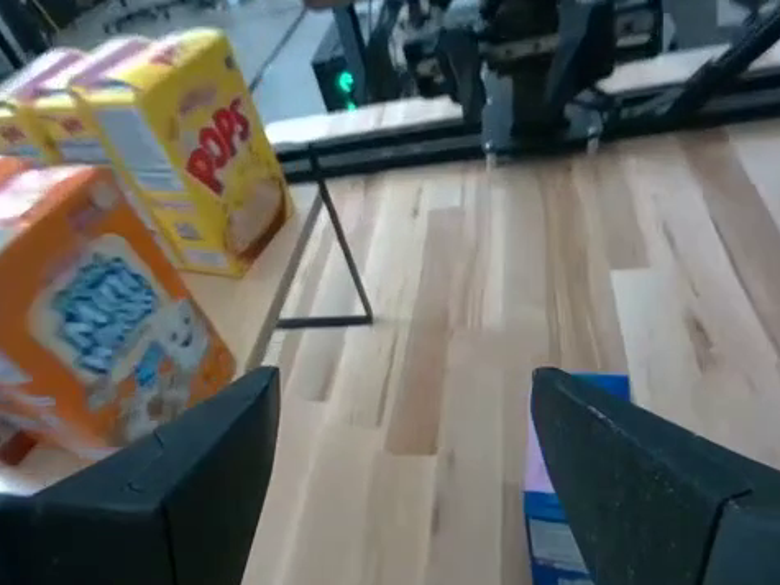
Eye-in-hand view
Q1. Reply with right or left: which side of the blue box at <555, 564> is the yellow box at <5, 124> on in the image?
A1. left

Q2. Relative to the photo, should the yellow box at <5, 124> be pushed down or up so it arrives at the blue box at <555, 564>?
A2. down

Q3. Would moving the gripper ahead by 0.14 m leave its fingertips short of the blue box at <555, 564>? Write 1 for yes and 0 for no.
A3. 0

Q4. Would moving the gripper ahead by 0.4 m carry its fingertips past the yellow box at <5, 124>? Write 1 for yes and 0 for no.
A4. 1

